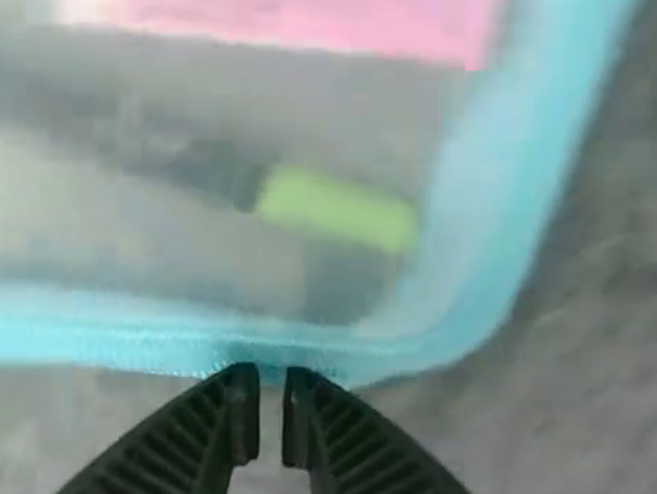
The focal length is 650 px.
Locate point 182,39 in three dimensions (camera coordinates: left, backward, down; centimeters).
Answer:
(2.4, -10.7, -3.4)

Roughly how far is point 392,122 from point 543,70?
2.7cm

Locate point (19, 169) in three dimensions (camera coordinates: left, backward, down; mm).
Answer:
(52, -111, -13)

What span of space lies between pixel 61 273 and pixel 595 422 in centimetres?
10.9

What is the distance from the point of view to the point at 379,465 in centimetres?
9.8

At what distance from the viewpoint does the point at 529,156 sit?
0.385 ft

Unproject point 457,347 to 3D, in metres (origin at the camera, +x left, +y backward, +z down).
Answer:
(-0.025, -0.127, 0.020)

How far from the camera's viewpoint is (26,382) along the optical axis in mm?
122

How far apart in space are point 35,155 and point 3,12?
0.022 m

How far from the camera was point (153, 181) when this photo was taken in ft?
0.372

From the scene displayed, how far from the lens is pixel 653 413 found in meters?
0.134

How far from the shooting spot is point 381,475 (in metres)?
0.096

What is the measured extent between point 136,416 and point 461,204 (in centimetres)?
7.5

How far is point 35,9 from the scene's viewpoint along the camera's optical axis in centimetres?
10.4

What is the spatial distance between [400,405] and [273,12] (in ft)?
0.251

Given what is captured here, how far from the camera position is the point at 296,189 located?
0.380ft

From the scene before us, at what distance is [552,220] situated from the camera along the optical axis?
12.1 centimetres

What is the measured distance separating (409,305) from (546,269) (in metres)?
0.027
